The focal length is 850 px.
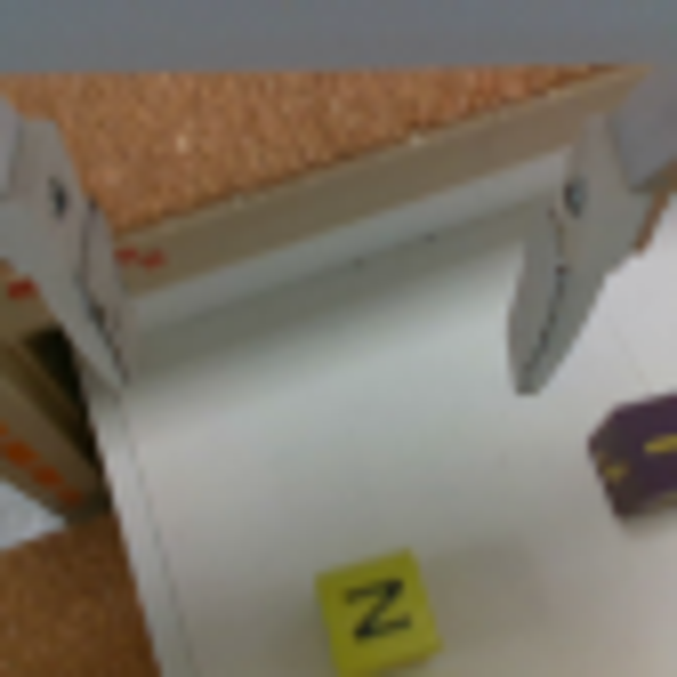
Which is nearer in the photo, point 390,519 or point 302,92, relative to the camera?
point 302,92

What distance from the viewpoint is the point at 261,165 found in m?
0.265

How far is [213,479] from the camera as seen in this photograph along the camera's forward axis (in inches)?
13.20

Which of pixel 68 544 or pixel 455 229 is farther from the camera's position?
pixel 68 544

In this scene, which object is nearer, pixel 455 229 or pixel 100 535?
pixel 455 229

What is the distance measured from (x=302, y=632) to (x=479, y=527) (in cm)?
7.8

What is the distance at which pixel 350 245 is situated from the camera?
0.359m

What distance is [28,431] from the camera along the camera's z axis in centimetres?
35.8

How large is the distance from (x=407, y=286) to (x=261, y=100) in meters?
0.121

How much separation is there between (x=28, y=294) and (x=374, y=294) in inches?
6.01

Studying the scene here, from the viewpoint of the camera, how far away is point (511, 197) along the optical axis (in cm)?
37.4

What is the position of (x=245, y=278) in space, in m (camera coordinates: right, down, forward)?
(-0.042, -0.026, 0.350)

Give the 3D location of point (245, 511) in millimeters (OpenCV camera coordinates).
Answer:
(-39, 67, 330)

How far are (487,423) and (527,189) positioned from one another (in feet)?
0.349

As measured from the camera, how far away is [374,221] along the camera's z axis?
350mm

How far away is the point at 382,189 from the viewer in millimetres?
287

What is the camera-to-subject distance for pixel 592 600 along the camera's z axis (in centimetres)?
31.7

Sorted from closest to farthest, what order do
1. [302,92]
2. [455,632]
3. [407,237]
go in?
[302,92], [455,632], [407,237]

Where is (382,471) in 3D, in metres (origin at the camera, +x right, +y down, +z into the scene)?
(0.014, 0.053, 0.337)

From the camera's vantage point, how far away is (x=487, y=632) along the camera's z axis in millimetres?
312

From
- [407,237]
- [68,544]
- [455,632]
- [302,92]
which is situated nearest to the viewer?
[302,92]

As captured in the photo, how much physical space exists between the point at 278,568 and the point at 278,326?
0.330ft

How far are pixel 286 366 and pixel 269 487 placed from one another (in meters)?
0.051
